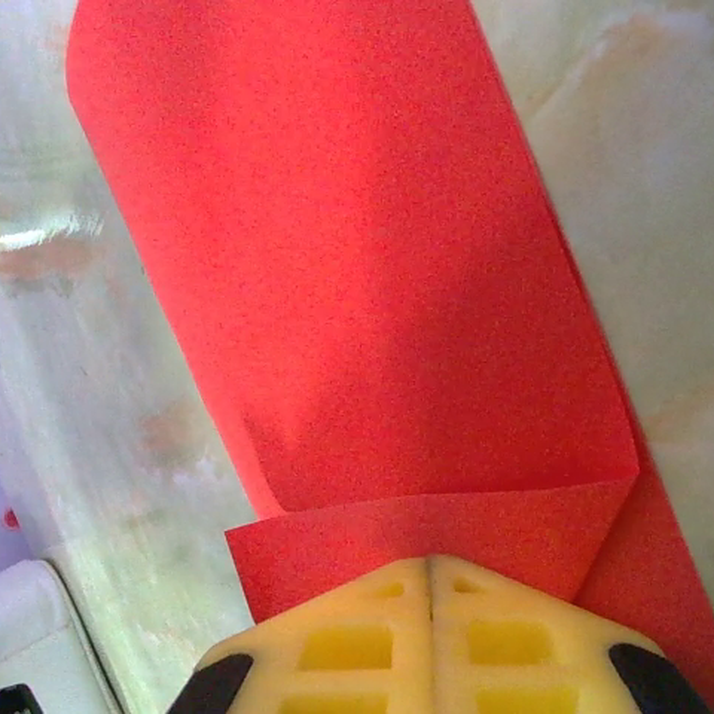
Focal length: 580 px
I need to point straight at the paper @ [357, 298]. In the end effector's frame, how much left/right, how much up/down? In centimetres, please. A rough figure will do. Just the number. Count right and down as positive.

[-1, -4]

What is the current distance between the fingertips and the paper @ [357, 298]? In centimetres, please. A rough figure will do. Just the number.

5

